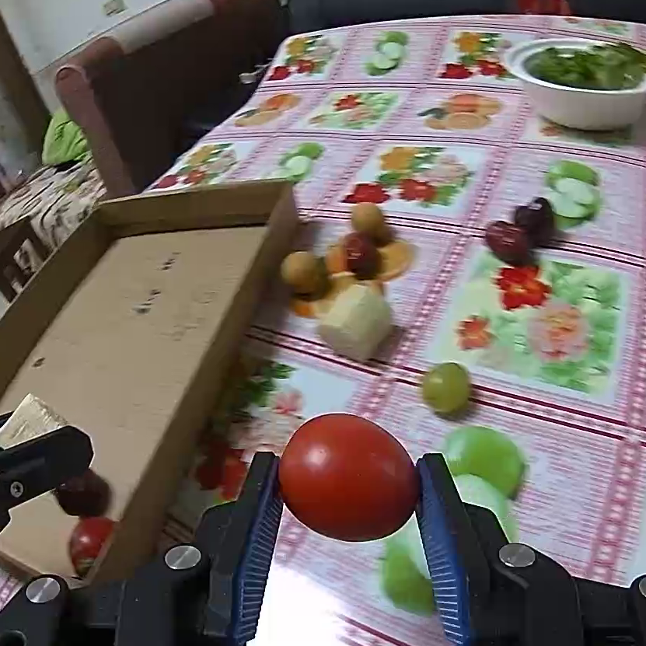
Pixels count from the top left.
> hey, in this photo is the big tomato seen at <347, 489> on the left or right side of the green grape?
left
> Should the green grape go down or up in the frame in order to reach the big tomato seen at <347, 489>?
down
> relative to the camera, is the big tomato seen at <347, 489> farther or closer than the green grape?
closer
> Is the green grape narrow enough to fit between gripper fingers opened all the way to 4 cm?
Yep
